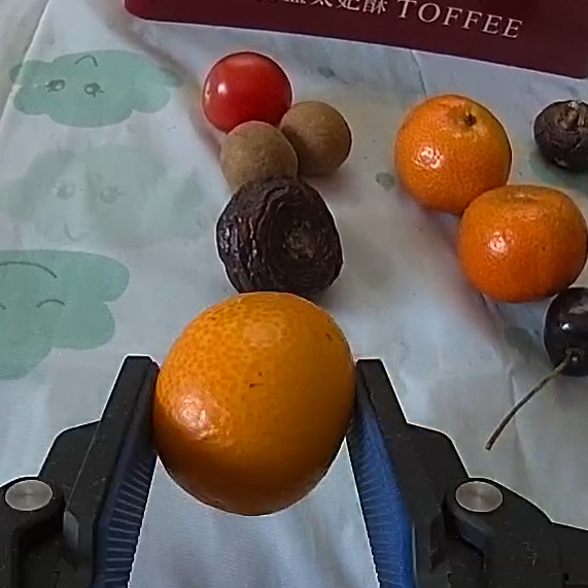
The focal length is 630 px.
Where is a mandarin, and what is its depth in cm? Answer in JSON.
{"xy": [253, 400], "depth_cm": 9.9}
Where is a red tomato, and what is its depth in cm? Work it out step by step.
Pixel: (245, 89)
Opposite edges: (202, 97), (289, 83)
Size in pixels = sqrt((289 - 202)^2 + (97 - 83)^2) = 88 px
Real size ≈ 3.1 cm
Depth = focal length * real size / size in pixels = 630 * 3.1 / 88 = 22.2 cm
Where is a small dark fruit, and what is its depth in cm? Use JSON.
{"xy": [575, 135], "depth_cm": 22.9}
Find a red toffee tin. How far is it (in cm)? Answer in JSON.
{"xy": [372, 1], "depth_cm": 25.9}
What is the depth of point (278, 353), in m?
0.10
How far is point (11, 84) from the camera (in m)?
0.23
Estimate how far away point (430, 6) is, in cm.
25.9
